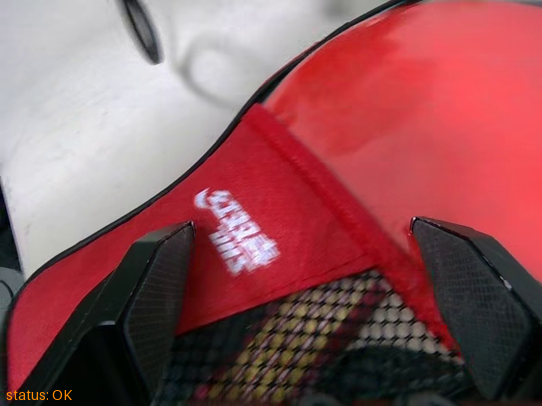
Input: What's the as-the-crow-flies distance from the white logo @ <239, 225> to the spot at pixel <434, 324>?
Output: approximately 0.063 meters
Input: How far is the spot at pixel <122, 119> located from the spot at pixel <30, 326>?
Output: approximately 0.116 meters
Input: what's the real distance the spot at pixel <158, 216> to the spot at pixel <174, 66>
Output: approximately 0.118 meters
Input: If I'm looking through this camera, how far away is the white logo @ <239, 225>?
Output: approximately 0.106 meters
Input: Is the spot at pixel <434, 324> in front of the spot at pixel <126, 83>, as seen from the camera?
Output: yes
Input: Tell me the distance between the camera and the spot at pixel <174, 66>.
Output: approximately 0.196 meters
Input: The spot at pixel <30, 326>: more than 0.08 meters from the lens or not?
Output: yes
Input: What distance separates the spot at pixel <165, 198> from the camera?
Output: approximately 0.119 meters
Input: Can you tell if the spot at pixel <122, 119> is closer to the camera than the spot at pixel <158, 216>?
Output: no
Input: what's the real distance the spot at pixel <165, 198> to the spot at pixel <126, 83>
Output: approximately 0.116 meters
